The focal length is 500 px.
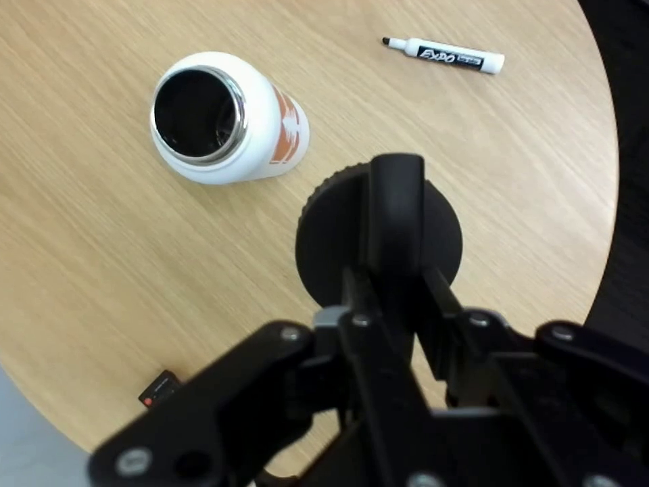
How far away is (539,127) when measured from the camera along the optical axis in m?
0.507

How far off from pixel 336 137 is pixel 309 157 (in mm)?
36

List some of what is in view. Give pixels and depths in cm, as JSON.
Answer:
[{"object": "lid", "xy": [337, 233], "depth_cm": 19.5}, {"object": "bottle", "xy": [260, 128], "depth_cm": 33.2}, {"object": "round wood-grained table", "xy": [66, 237], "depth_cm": 57.8}]

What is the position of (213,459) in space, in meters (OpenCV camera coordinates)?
(-0.019, 0.037, 0.083)

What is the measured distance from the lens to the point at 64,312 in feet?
1.945

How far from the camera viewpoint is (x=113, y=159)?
0.557 metres

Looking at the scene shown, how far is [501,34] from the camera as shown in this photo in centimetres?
49.6

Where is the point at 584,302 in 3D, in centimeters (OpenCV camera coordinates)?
(27.1, 6.2, 53.4)

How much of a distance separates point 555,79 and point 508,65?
4.7cm

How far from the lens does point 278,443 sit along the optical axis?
0.116 m

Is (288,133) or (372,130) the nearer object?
(288,133)

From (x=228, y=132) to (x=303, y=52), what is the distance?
230 millimetres

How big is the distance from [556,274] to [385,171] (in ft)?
1.414

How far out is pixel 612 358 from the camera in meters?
0.113

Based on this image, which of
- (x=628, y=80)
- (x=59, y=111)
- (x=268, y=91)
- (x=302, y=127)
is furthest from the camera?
(x=628, y=80)

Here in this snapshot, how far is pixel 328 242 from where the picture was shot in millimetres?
196

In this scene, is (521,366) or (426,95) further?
(426,95)

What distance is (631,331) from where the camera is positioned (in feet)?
4.150
